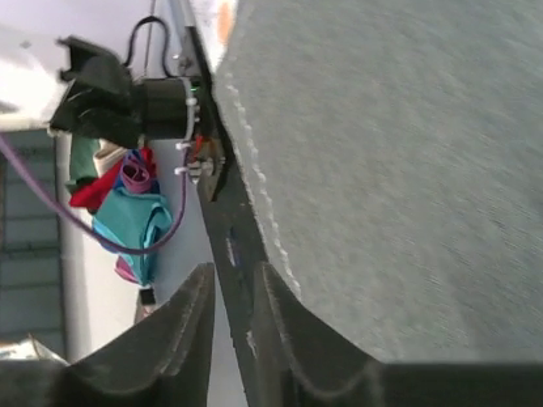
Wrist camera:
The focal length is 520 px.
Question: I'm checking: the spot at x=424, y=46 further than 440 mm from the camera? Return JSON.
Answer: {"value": false}

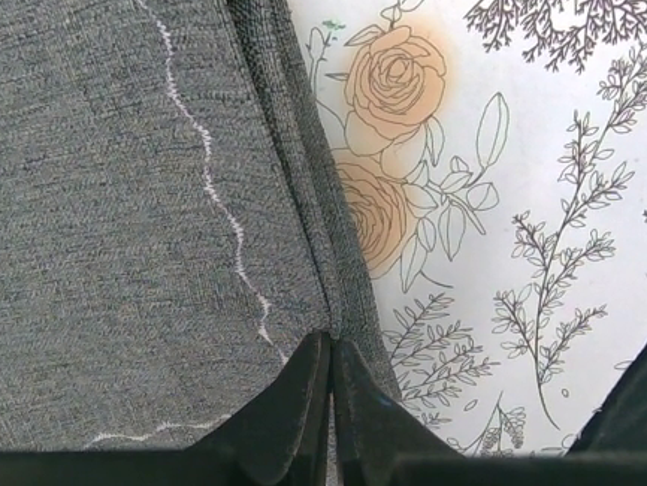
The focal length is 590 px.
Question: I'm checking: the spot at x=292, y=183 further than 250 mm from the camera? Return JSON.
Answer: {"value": false}

